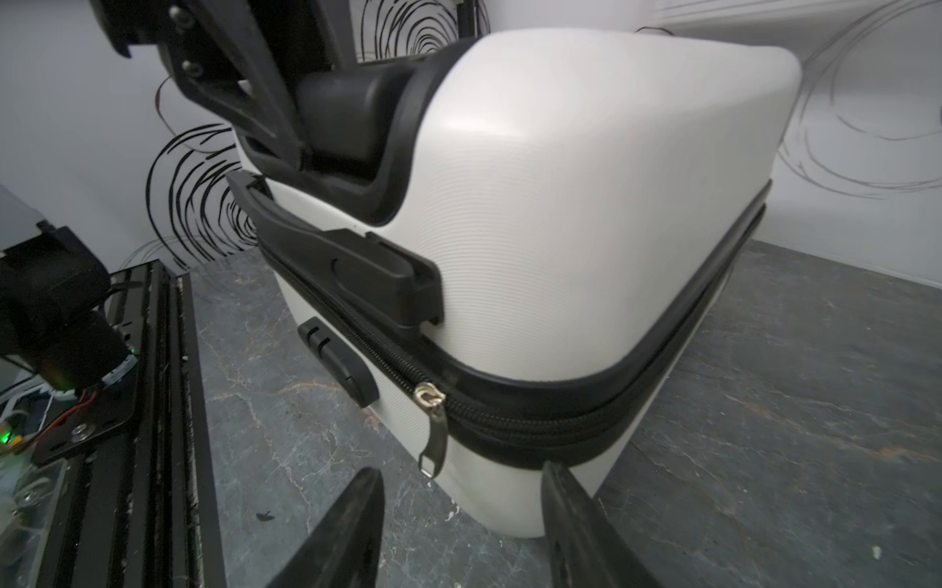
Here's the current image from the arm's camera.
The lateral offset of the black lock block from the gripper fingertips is 0.074 m left.
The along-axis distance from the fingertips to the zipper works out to 0.022 m.
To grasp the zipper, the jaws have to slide right.
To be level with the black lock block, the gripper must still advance 0.090 m.
